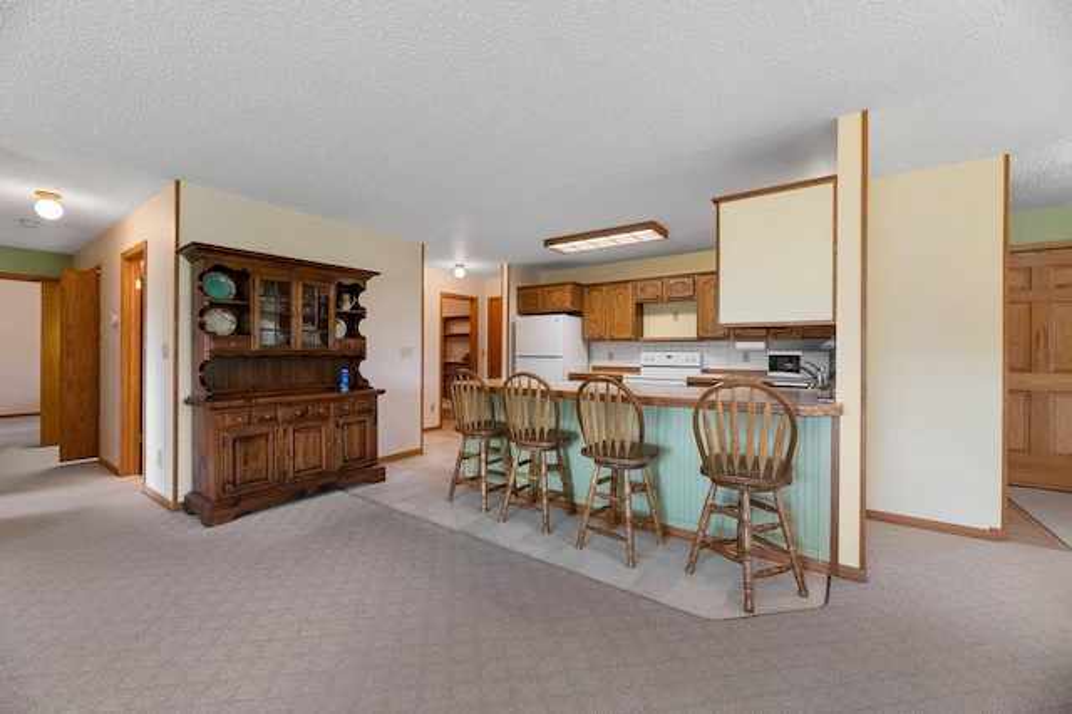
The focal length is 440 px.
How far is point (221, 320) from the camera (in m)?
3.244
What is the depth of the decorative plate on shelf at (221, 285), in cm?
323.8
